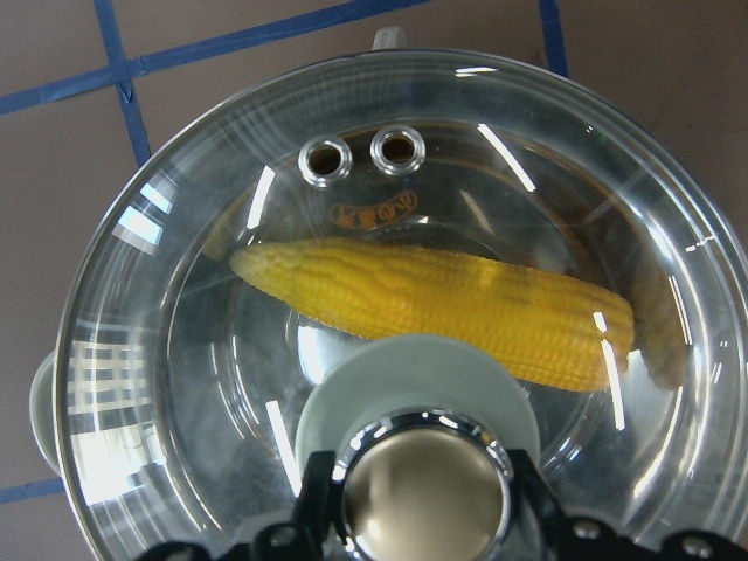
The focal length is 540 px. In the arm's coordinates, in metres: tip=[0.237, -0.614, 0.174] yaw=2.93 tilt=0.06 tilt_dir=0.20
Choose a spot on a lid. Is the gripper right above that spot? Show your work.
Lid: at (372, 195)
Where the gripper would land: (417, 479)
Error right in the picture: about -0.018 m
Error up in the picture: about 0.086 m
Picture right, in the arm's axes = (cos(yaw), sin(yaw)) = (cos(2.93), sin(2.93)) = (-0.978, 0.210)
Picture up, in the arm's axes = (-sin(yaw), cos(yaw)) = (-0.210, -0.978)
Move = error right * picture right + error up * picture up = -0.018 * (-0.978, 0.210) + 0.086 * (-0.210, -0.978) = (0.000, -0.088) m
Target = tip + move = (0.237, -0.614) + (0.000, -0.088) = (0.237, -0.702) m
Distance to move = sqrt(0.000^2 + (-0.088)^2) = 0.088 m
Lined up (within 0.02 m)? 0.088 >= 0.02, so no
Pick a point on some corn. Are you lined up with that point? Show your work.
Corn: at (528, 316)
Where the gripper would land: (417, 479)
Error right in the picture: about 0.048 m
Error up in the picture: about 0.036 m
Picture right, in the arm's axes = (cos(yaw), sin(yaw)) = (cos(2.93), sin(2.93)) = (-0.978, 0.210)
Picture up, in the arm's axes = (-sin(yaw), cos(yaw)) = (-0.210, -0.978)
Move = error right * picture right + error up * picture up = 0.048 * (-0.978, 0.210) + 0.036 * (-0.210, -0.978) = (-0.055, -0.025) m
Target = tip + move = (0.237, -0.614) + (-0.055, -0.025) = (0.182, -0.639) m
Distance to move = sqrt((-0.055)^2 + (-0.025)^2) = 0.060 m
Lined up (within 0.02 m)? 0.060 >= 0.02, so no
